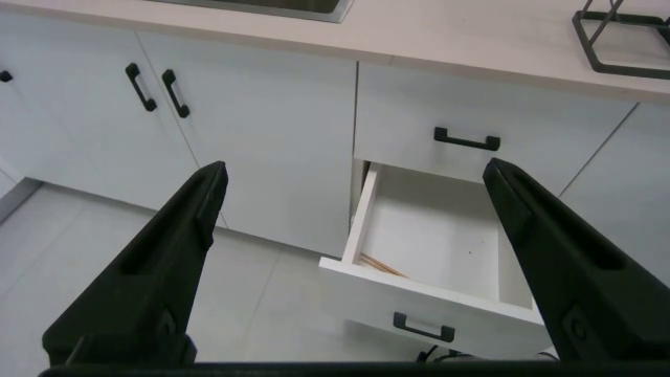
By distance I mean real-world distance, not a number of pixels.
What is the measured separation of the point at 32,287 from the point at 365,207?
111.4 centimetres

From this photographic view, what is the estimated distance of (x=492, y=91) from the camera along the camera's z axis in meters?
0.491

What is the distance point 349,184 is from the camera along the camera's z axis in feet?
2.420

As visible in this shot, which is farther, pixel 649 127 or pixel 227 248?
pixel 227 248

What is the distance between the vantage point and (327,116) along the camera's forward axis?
60.9cm

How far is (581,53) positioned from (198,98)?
635mm

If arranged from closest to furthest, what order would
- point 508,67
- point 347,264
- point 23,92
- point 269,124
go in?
1. point 508,67
2. point 347,264
3. point 269,124
4. point 23,92

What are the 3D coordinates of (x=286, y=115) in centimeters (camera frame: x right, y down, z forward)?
(-9.1, -14.4, 63.2)

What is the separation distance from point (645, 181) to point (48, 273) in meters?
1.532

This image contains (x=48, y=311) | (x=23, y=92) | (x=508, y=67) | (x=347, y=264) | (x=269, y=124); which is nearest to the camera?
(x=508, y=67)

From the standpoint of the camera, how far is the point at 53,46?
661mm

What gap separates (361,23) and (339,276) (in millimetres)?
399

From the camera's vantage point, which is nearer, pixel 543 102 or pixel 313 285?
pixel 543 102

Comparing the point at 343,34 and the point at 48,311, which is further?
the point at 48,311

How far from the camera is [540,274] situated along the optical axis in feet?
0.320

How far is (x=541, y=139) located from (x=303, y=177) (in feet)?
1.496

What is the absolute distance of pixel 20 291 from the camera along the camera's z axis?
1052 millimetres

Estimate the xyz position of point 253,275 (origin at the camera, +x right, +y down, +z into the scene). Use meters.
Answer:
(-0.256, 0.257, 1.070)

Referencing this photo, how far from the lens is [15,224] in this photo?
1.192 metres

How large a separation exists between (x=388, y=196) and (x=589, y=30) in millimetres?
476

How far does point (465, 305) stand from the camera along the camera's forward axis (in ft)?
1.669

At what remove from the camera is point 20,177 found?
1.188m

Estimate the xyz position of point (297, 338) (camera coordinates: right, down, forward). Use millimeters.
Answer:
(-107, 407, 963)
